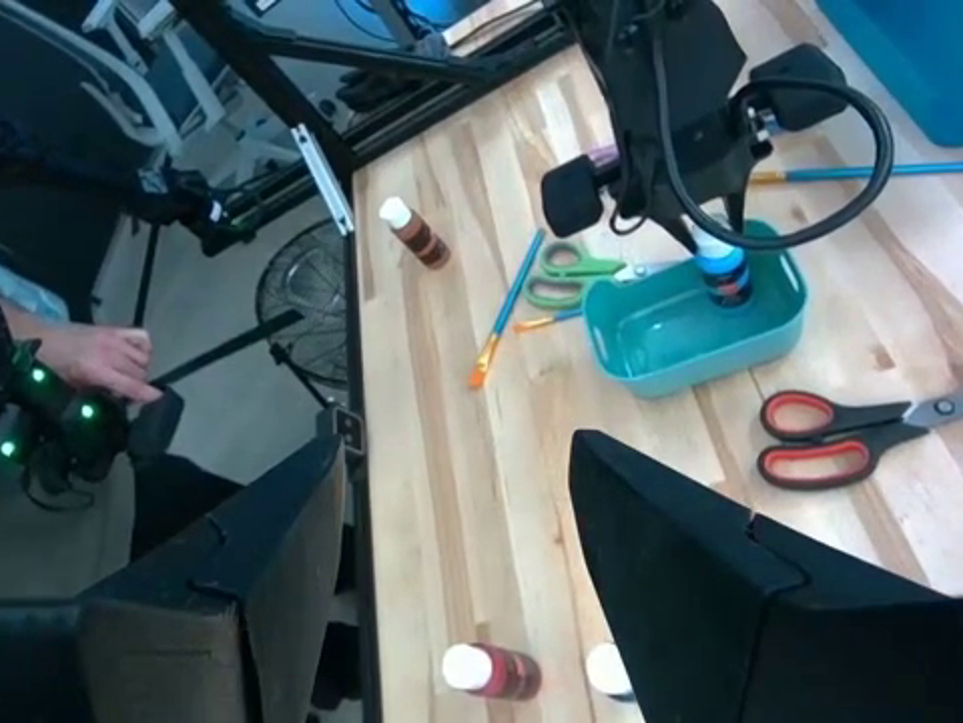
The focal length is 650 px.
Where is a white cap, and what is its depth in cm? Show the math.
Location: (466, 661)
Endpoints: (442, 667), (492, 667)
Apparent size = 492 - 442 = 50 px
Real size ≈ 3.3 cm
Distance from the camera = focal length × real size / apparent size = 650 × 3.3 / 50 = 42.9 cm
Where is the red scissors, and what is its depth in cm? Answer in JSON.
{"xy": [841, 444], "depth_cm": 44.1}
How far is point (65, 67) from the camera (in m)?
2.41
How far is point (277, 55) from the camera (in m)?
0.78
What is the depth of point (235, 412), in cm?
219.4
